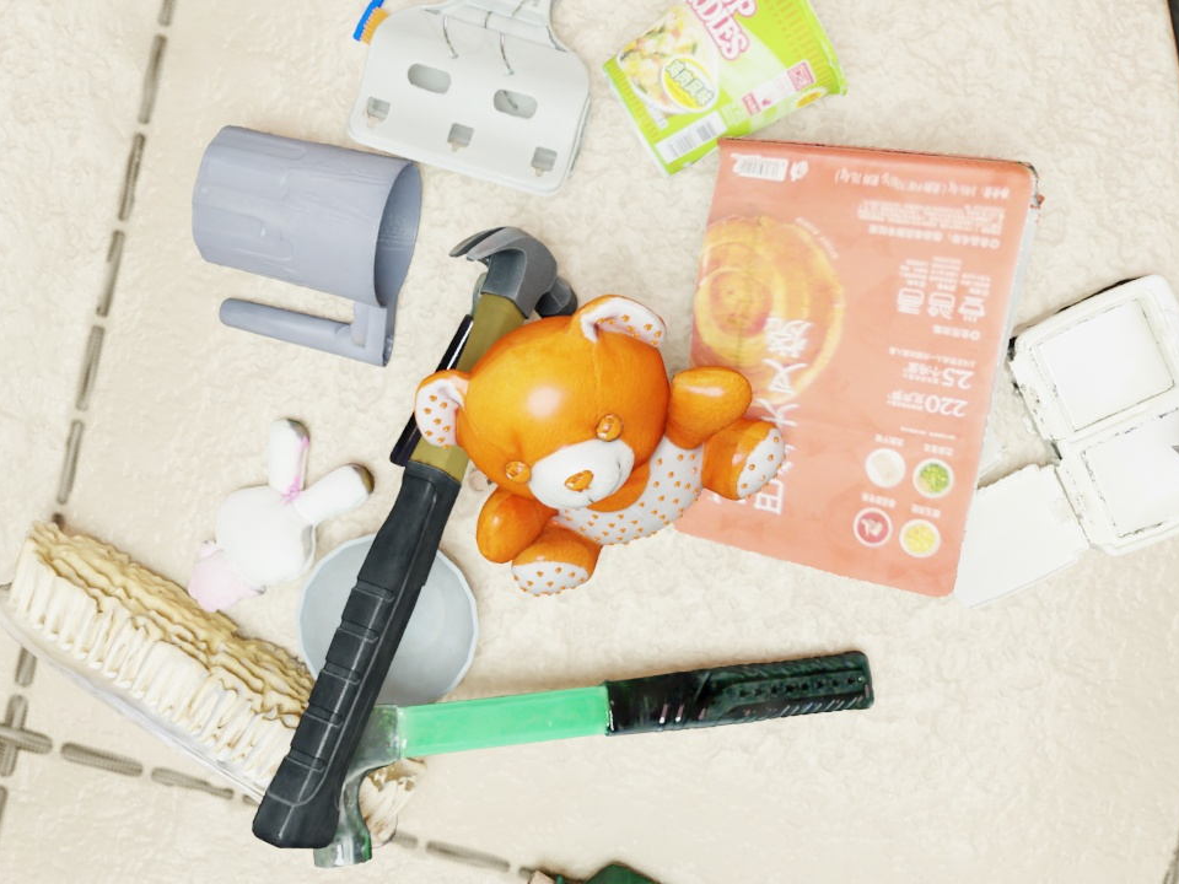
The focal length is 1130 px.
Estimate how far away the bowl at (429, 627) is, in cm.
66.5
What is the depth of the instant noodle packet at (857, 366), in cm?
60.0
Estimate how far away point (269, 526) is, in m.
0.642
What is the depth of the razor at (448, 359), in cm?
66.2
